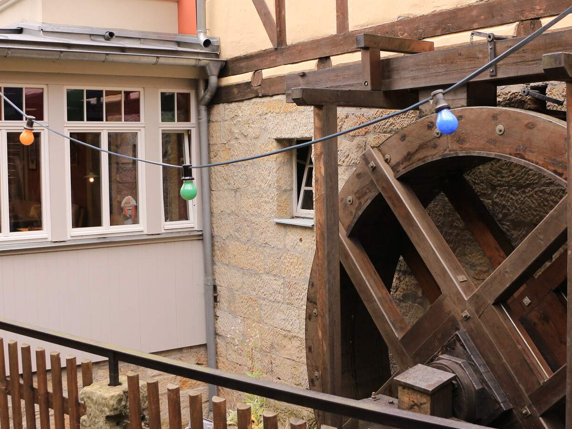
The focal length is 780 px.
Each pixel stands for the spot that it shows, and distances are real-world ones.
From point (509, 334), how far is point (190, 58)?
4.60 metres

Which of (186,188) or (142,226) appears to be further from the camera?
(142,226)

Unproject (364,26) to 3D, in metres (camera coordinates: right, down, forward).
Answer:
(0.59, -1.40, 5.73)

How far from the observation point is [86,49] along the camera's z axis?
23.1ft

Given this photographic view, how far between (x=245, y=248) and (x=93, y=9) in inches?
117

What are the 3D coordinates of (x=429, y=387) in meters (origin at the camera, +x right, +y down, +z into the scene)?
(0.70, 0.84, 3.80)

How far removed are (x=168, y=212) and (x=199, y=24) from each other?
193 centimetres

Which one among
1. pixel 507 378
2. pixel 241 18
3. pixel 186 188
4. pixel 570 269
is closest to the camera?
pixel 570 269

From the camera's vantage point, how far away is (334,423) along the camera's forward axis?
14.5 ft

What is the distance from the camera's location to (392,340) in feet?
14.8

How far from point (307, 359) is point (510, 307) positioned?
1.30 m

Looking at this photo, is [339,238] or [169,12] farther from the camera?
[169,12]

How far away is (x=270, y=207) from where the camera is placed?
7067 millimetres

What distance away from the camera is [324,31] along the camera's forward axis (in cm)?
613

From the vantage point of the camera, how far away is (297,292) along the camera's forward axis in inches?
266

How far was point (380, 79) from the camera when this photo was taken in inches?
171

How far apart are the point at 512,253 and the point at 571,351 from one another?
75 cm

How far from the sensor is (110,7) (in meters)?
8.20

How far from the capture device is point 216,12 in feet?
25.0

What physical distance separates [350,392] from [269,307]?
6.98 feet

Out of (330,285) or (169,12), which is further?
(169,12)

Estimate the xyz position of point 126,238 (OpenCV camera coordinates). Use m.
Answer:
(-1.55, 0.23, 7.71)

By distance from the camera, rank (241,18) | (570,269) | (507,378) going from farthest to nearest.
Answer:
(241,18) → (507,378) → (570,269)
